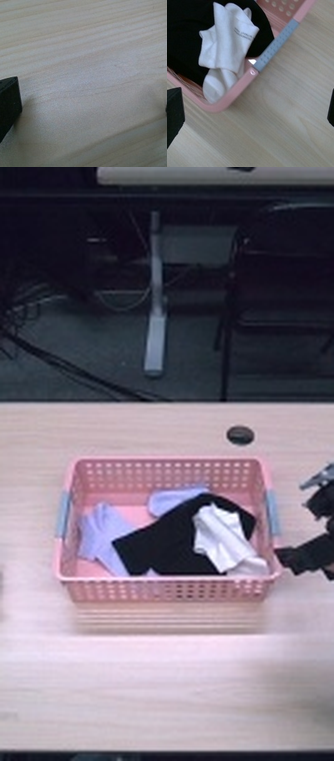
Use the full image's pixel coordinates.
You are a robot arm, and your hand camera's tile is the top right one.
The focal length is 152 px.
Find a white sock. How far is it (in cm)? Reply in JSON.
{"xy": [229, 49], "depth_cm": 21.1}
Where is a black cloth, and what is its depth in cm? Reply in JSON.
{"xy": [180, 38], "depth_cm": 22.4}
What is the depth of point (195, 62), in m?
0.224
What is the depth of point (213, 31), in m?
0.229
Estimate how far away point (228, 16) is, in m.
0.209
